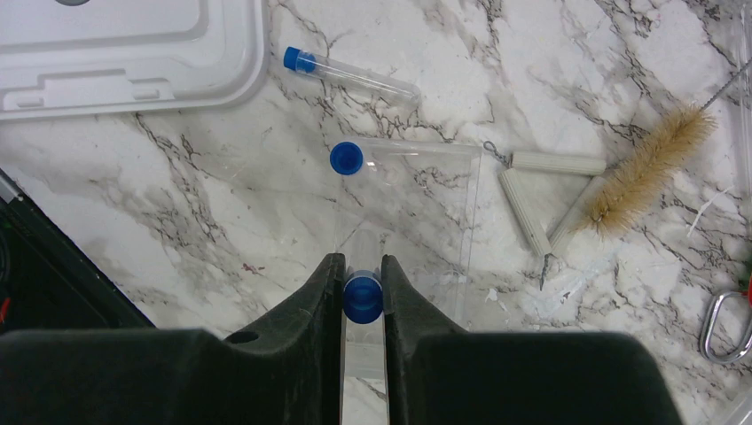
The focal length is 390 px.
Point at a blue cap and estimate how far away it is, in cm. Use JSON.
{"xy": [346, 157], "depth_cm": 15.7}
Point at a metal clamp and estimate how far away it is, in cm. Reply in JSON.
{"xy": [729, 358], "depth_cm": 23.4}
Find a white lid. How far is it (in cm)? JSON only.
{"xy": [100, 57], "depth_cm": 22.8}
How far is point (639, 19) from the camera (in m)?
0.228
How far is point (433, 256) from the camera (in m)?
0.242
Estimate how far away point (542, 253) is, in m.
0.224
